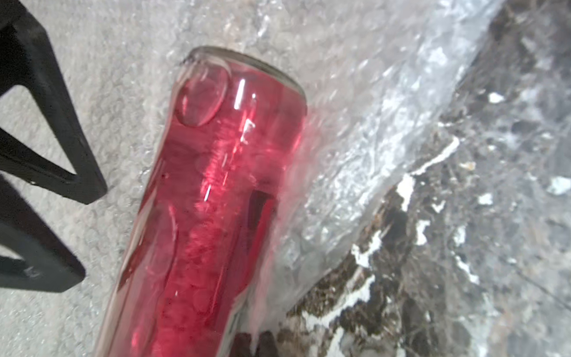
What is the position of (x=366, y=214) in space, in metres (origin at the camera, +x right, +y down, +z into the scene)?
(0.032, 0.014, 0.124)

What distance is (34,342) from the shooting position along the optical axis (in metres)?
0.195

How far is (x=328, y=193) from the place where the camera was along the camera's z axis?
129 mm

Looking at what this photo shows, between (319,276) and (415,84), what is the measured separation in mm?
83

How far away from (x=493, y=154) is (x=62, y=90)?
0.560 feet

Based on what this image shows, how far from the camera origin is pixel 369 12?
0.441 ft

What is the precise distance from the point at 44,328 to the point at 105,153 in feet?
0.418

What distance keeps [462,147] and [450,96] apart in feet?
0.062

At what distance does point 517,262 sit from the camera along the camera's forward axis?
105mm

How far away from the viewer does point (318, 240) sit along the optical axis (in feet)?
0.420

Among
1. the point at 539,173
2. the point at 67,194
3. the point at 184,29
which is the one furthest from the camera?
the point at 184,29

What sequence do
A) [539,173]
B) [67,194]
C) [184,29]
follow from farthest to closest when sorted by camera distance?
[184,29] → [67,194] → [539,173]

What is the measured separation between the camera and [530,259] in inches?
4.11

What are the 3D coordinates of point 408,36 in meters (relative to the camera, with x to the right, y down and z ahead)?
(0.049, -0.054, 0.127)

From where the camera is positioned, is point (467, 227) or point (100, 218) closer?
point (467, 227)

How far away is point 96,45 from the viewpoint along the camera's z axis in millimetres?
211

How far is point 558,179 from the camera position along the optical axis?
105mm

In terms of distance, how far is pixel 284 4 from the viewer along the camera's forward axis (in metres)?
0.151

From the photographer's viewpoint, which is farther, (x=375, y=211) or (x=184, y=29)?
(x=184, y=29)

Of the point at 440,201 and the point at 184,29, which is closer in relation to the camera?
the point at 440,201

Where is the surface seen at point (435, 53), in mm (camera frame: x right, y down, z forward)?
(57, -46, 123)

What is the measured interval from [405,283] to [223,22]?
0.500 feet

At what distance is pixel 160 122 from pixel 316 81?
0.320ft
